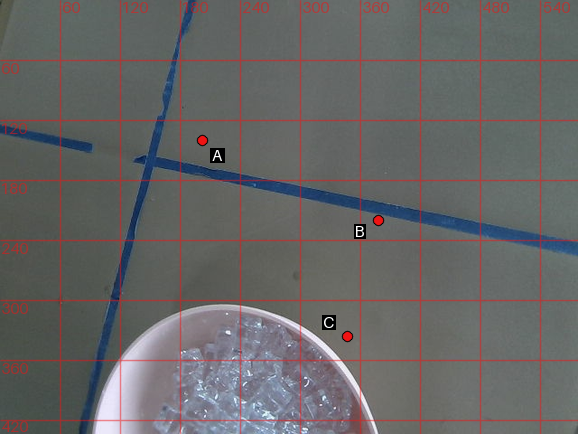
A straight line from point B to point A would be 7.2in long.
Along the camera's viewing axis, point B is 13.8in out.
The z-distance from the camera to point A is 15.8in.
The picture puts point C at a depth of 13.7in.
